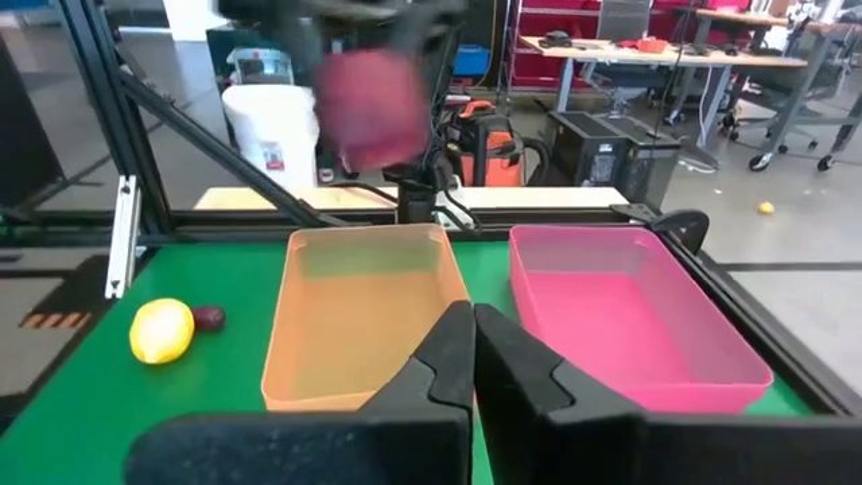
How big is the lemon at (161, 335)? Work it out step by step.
Real span ≈ 6.1 cm
Endpoints: (161, 299), (161, 363)
Span in pixels = 363 - 299 = 64 px
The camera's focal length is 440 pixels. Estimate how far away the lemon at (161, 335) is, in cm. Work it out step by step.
Distance from the camera = focal length * real span / span in pixels = 440 * 6.1 / 64 = 41.9 cm
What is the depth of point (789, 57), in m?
3.20
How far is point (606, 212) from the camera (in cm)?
71.5
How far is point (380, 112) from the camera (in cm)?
28.8
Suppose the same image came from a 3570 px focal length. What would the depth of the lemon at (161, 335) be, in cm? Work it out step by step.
Distance from the camera = focal length * real span / span in pixels = 3570 * 6.1 / 64 = 340.3 cm
